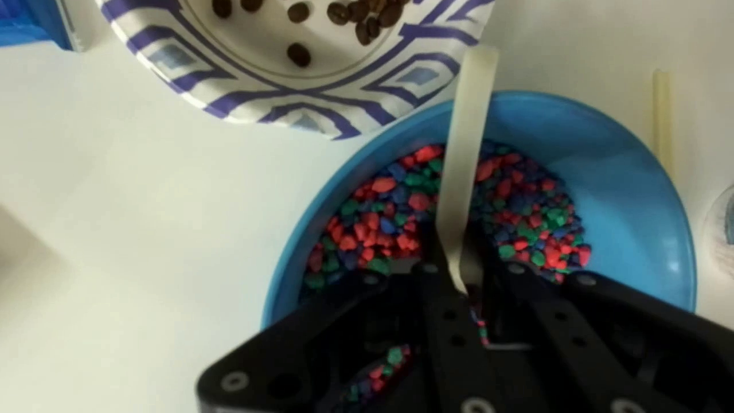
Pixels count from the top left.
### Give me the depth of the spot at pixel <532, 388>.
8.4 cm

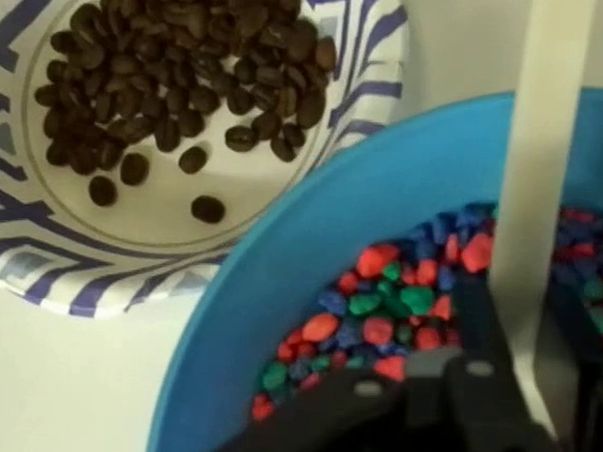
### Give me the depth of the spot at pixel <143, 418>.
23.8 cm

